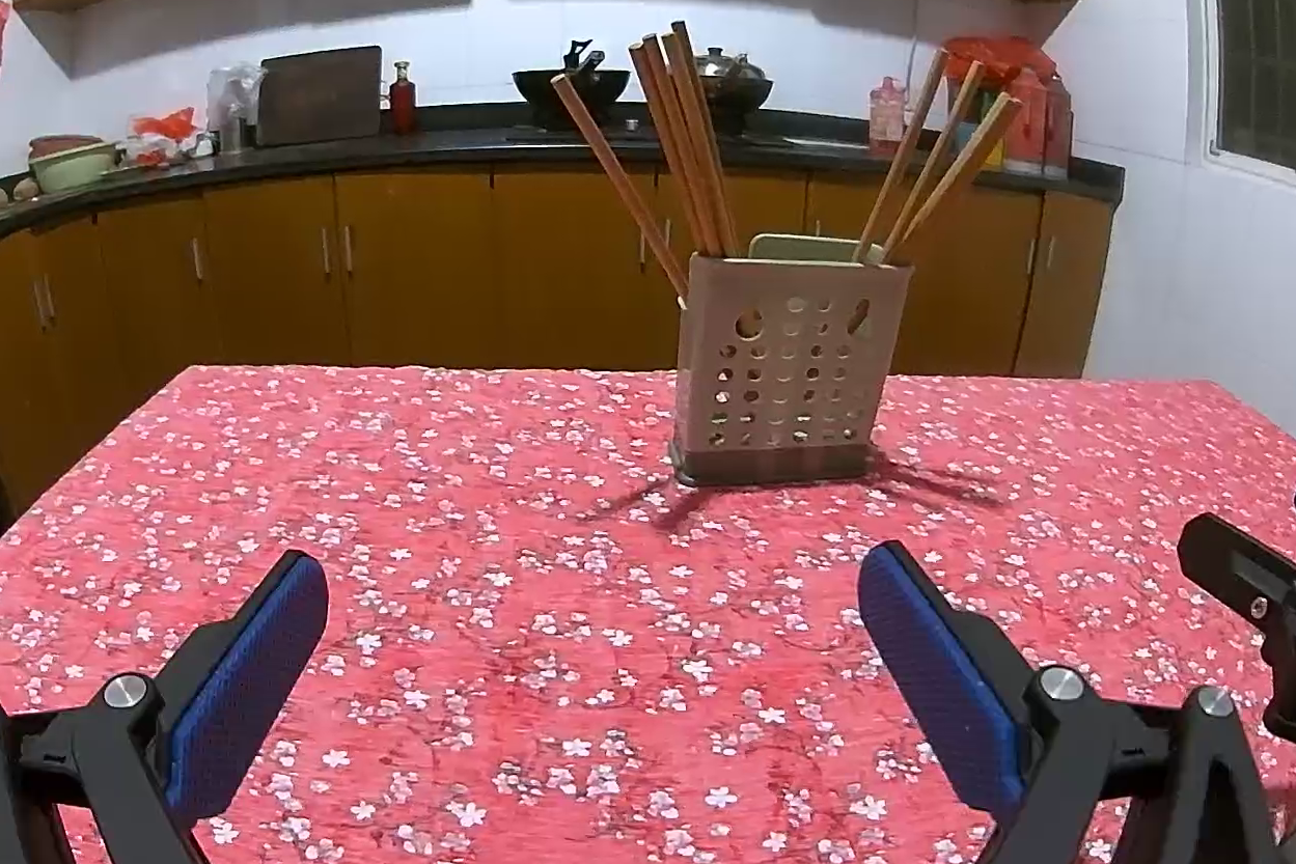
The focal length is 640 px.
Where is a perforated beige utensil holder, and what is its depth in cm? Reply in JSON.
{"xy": [782, 352], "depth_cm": 35.6}
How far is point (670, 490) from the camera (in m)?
0.380
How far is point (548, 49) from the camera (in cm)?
179.2
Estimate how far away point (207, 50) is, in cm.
166.9
